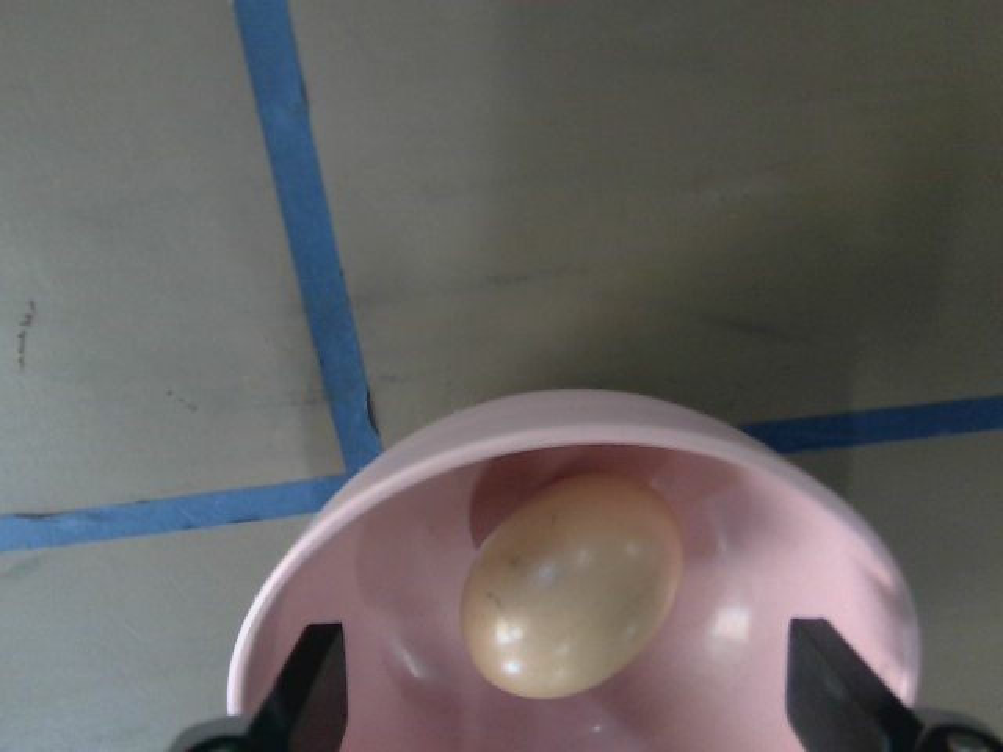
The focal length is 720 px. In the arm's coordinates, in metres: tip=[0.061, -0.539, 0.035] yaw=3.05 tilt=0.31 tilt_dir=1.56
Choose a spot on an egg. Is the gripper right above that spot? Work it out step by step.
Egg: at (572, 580)
Where the gripper would land: (559, 622)
Error right in the image ≈ 0.002 m
Error up in the image ≈ 0.008 m
Image right, in the arm's axes = (cos(yaw), sin(yaw)) = (cos(3.05), sin(3.05)) = (-0.996, 0.091)
Image up, in the arm's axes = (-sin(yaw), cos(yaw)) = (-0.091, -0.996)
Move = error right × image right + error up × image up = 0.002 × (-0.996, 0.091) + 0.008 × (-0.091, -0.996) = (-0.003, -0.008) m
Goal = tip + move = (0.061, -0.539) + (-0.003, -0.008) = (0.058, -0.547) m
Length of the move = √((-0.003)² + (-0.008)²) = 0.009 m
Lined up (within 0.02 m)? 0.009 < 0.02, so yes
